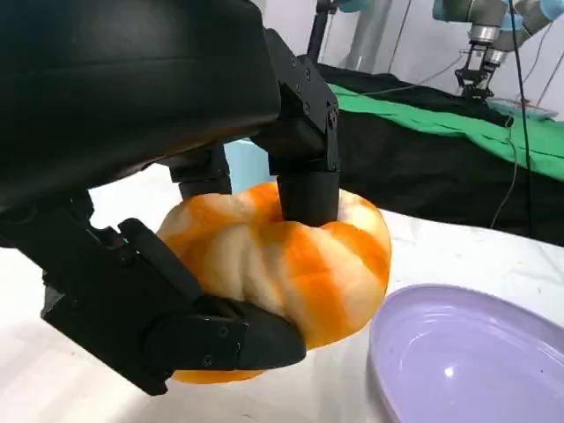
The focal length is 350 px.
Please report the distance between the lens and the plate located at [466, 353]. Answer in centimeters. A rough figure will do. Tell me briefly. Answer: It's roughly 27 cm from the lens.
Which lies at a shorter distance from the camera: the spot at pixel [370, 63] or the spot at pixel [35, 269]? Tell me briefly. Answer: It's the spot at pixel [35, 269].
How long would a straight line from the plate located at [466, 353] to the spot at pixel [370, 63] be? Answer in centimeters. A rough figure will do. Tell me briefly. Answer: Best guess: 156 cm.
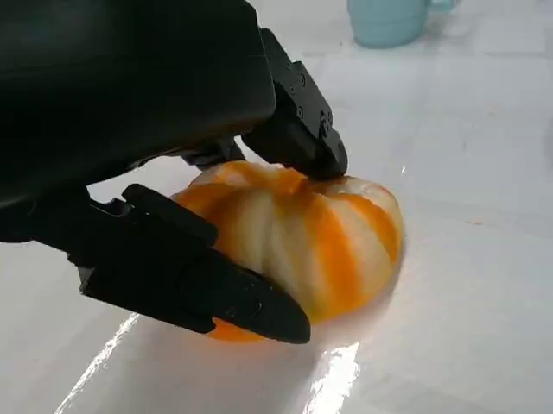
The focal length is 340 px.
Please report the distance between the lens and the spot at pixel [397, 304]. Answer in centimeters. A rough figure will do. Tell me briefly. Answer: It's roughly 14 cm from the lens.
Which lies at a shorter distance from the camera: the spot at pixel [411, 176] or the orange-striped bread located at [303, 238]? Tell me briefly. Answer: It's the orange-striped bread located at [303, 238].
How long would a straight line from the orange-striped bread located at [303, 238] to the spot at pixel [352, 24] be? Answer in centimeters. A rough figure will do. Tell me briefly. Answer: Best guess: 28 cm.
